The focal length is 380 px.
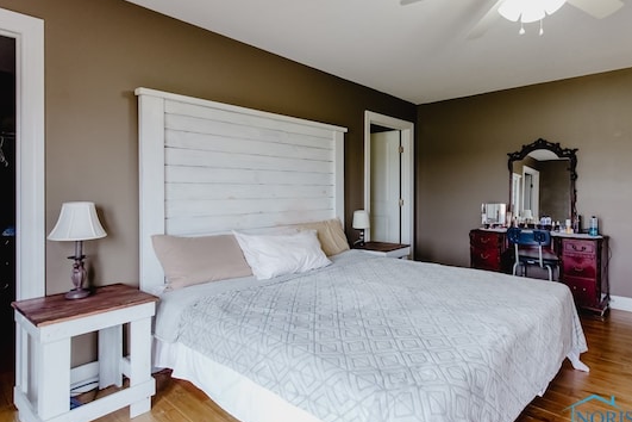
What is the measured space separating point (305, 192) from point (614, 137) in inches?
129

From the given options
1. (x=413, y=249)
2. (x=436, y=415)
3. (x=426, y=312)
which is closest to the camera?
(x=436, y=415)

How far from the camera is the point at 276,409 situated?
163cm

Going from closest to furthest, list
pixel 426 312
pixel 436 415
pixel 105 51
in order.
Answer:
pixel 436 415 → pixel 426 312 → pixel 105 51

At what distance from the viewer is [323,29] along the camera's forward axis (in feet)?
9.54

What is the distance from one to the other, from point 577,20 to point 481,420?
9.33 ft

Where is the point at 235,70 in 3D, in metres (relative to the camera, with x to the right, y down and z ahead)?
(-0.67, -1.17, 3.15)

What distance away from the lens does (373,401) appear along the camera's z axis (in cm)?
124

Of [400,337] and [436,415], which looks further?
[400,337]

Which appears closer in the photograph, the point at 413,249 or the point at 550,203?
the point at 550,203

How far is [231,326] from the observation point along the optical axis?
1.84 m

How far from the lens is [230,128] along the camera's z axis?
3.00 metres

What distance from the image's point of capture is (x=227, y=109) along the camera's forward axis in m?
2.95

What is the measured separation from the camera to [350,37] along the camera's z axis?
3.06 m

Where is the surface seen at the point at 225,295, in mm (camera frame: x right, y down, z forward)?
(-524, 484, 2239)

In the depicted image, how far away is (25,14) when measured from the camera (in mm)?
2111

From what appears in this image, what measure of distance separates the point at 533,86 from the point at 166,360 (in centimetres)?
466

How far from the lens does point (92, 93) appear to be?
236 centimetres

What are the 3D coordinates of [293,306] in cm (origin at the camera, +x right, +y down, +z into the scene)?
(-12, 50, 205)

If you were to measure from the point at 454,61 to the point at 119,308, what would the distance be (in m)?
3.41

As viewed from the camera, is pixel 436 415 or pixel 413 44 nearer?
pixel 436 415

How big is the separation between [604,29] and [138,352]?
12.8 feet

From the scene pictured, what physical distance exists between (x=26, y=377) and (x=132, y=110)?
1.66 meters
